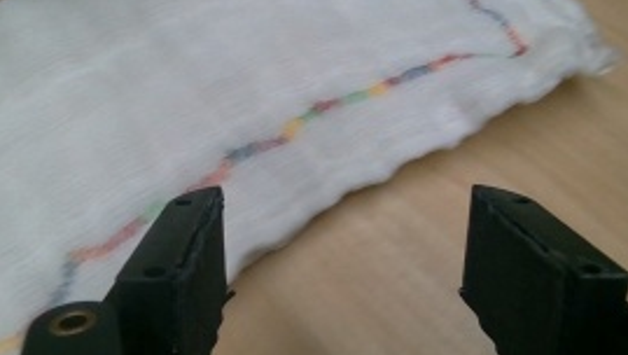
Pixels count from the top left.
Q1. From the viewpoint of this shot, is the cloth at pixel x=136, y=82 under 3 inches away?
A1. Nope.

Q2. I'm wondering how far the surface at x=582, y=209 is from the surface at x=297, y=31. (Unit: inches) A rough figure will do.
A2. Somewhere around 5 inches.

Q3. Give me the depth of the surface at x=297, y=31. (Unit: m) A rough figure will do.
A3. Maybe 0.20 metres.

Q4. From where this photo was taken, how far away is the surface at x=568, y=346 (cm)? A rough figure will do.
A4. It's roughly 7 centimetres from the lens.

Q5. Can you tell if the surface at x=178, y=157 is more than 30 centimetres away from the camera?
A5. Nope.

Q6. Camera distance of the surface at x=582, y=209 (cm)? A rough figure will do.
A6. The camera is 17 centimetres from the surface at x=582, y=209.

